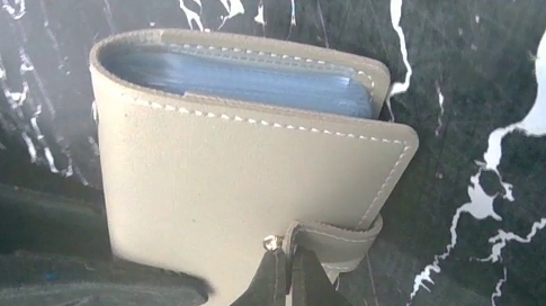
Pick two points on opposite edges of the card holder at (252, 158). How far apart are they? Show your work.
Physical size ≈ 8.5 cm
Edge pixels: (102, 180), (417, 147)
Apparent size = sqrt((417 - 102)^2 + (180 - 147)^2) = 317 px
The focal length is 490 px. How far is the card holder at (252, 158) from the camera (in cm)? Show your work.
Distance from the camera = focal length * physical size / apparent size = 490 * 8.5 / 317 = 13.1 cm
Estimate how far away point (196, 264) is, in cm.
16.1
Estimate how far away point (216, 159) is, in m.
0.124
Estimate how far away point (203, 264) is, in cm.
16.1
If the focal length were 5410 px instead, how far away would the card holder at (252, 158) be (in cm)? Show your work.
Distance from the camera = focal length * physical size / apparent size = 5410 * 8.5 / 317 = 145.1 cm
